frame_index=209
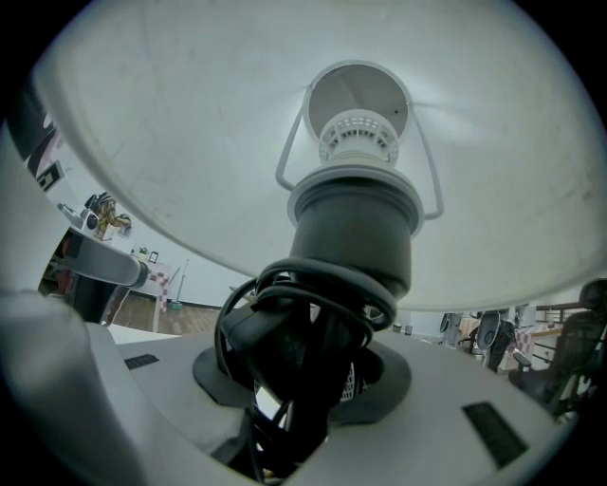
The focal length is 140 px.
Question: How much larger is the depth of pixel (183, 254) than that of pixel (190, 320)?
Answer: 0.54 meters

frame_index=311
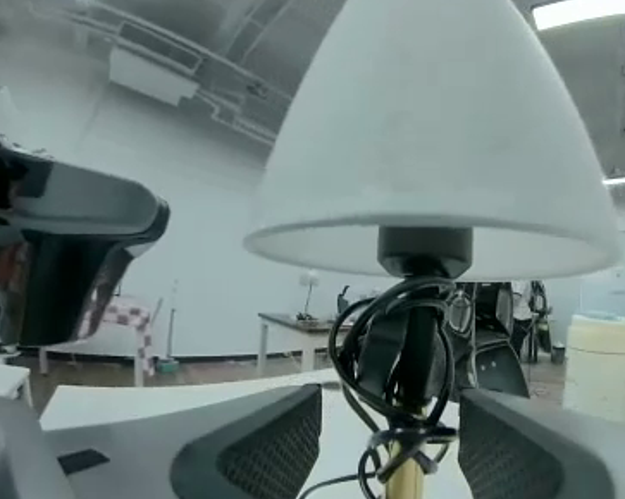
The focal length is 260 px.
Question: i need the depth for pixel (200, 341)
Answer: 2.99 meters

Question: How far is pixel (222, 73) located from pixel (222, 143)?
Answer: 0.87 meters

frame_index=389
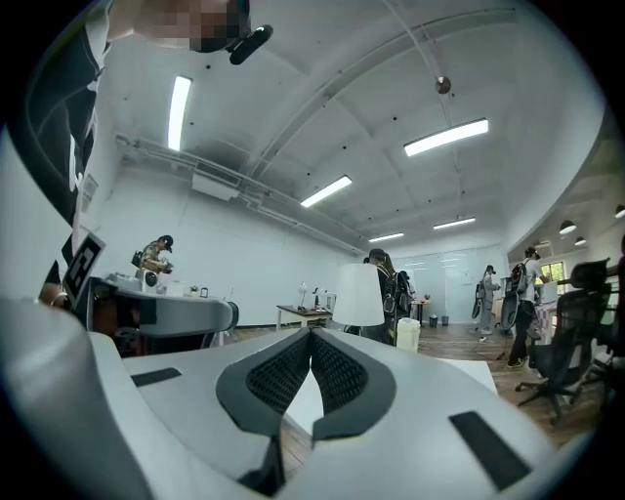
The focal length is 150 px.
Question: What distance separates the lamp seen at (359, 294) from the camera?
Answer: 0.38 meters

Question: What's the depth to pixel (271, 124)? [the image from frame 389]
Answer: 1.86 meters

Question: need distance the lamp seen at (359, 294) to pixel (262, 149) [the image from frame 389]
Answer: 3.00 meters

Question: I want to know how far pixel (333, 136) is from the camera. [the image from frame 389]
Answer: 2.20 meters

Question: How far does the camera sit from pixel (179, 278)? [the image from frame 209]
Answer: 2.20 meters

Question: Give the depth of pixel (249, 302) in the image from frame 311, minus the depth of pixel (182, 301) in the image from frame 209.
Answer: 1.23 meters

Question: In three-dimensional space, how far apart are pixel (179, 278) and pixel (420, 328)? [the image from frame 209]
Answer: 6.31 meters

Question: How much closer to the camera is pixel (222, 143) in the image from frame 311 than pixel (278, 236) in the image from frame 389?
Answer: 0.65 meters

